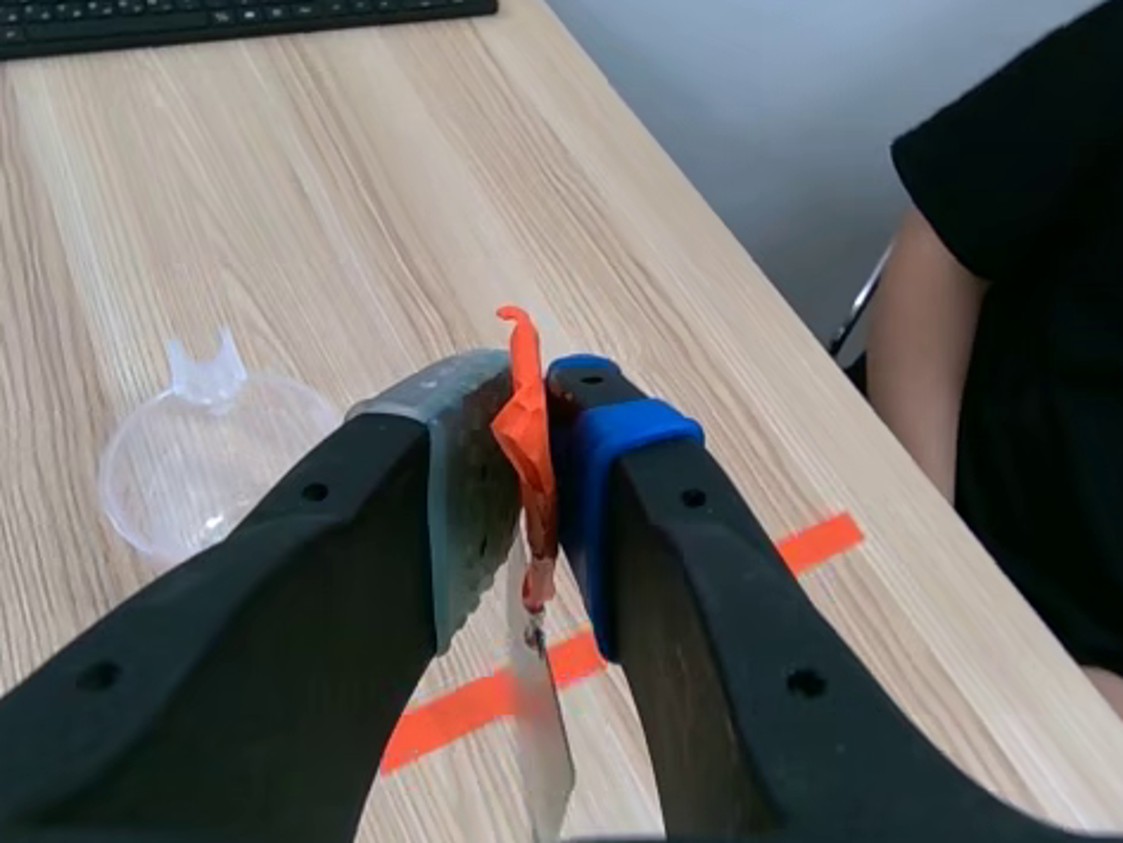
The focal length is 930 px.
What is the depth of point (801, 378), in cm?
57.7
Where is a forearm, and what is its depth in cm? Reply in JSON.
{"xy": [927, 307], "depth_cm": 72.2}
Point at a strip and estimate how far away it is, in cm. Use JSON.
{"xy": [461, 711], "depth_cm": 41.3}
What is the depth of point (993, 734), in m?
0.459
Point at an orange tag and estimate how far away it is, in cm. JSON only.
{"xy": [521, 426], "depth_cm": 11.3}
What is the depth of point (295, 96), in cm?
63.5
